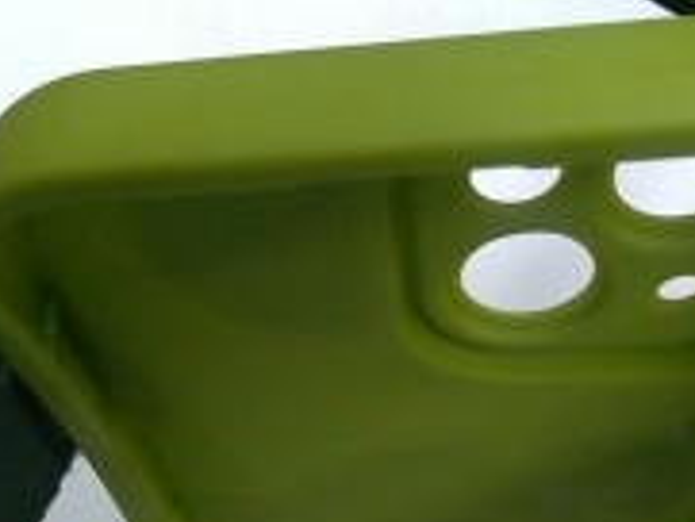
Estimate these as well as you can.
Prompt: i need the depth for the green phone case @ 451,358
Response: 8.2 cm

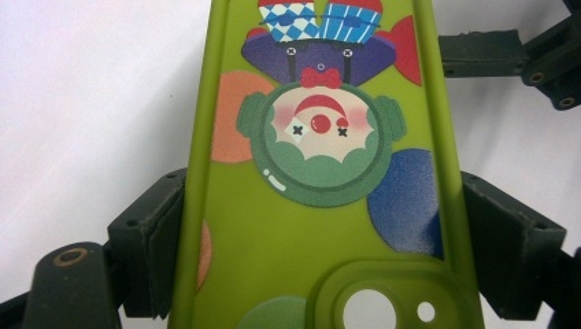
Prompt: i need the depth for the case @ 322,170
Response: 7.6 cm

